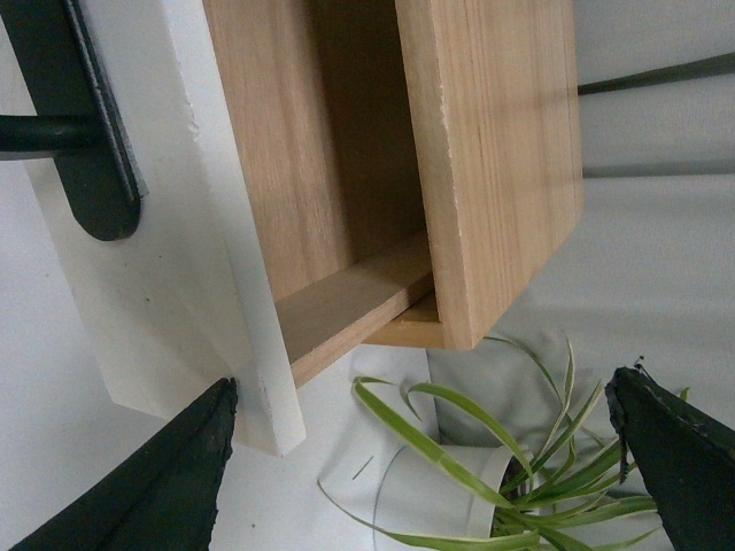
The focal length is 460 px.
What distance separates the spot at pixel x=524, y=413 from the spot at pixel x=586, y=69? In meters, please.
0.351 meters.
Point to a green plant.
x=470, y=476
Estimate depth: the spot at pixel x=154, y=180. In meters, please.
0.092 meters.
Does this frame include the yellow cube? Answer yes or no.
No.
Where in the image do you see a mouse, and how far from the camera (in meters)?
There isn't a mouse in this view.
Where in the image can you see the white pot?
x=414, y=488
